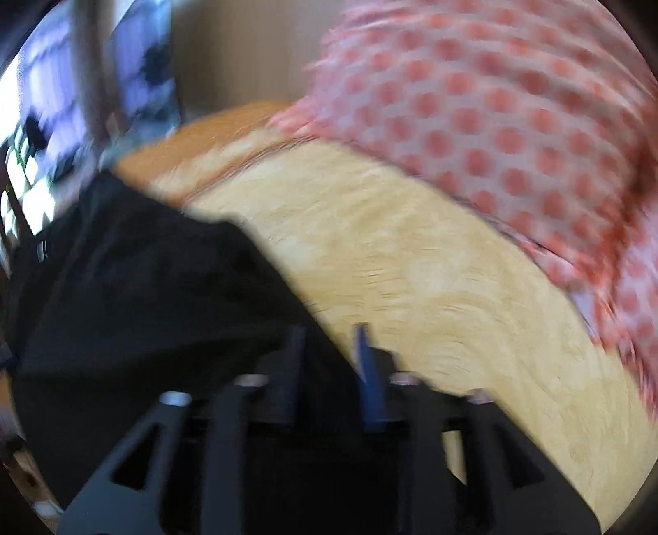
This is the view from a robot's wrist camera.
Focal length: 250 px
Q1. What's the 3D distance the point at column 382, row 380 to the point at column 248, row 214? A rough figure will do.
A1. Around 17 centimetres, point to point.

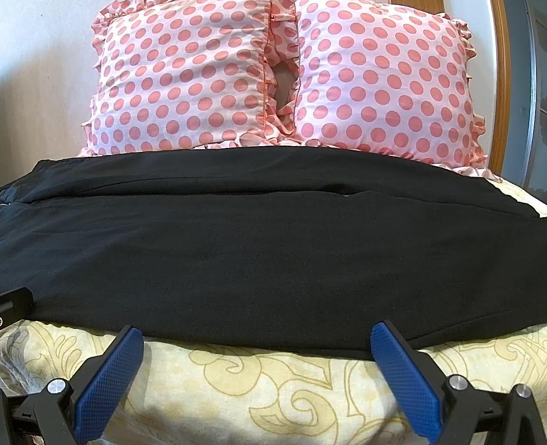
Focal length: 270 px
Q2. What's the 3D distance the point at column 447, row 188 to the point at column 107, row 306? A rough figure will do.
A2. Around 38 centimetres, point to point.

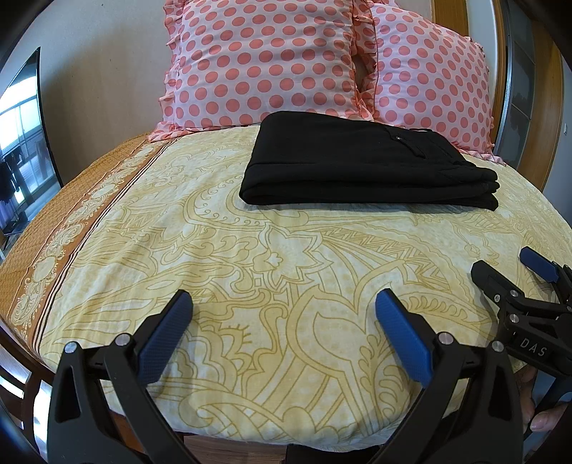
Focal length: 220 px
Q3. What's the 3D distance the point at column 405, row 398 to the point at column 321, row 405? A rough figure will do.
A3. Around 4 centimetres, point to point.

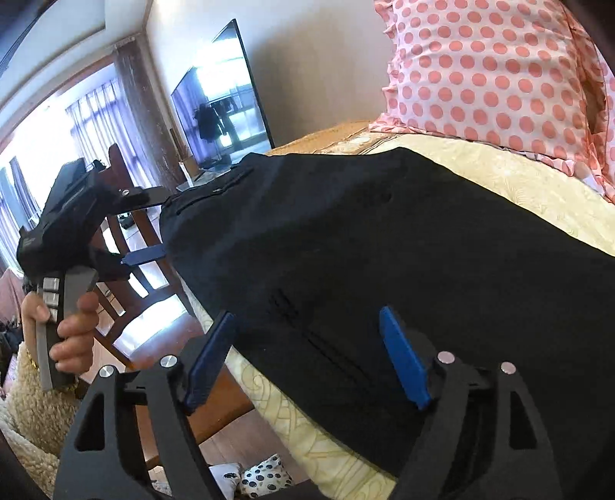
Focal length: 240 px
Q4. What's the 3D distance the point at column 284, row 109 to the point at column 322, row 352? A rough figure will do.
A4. Around 99 centimetres, point to point.

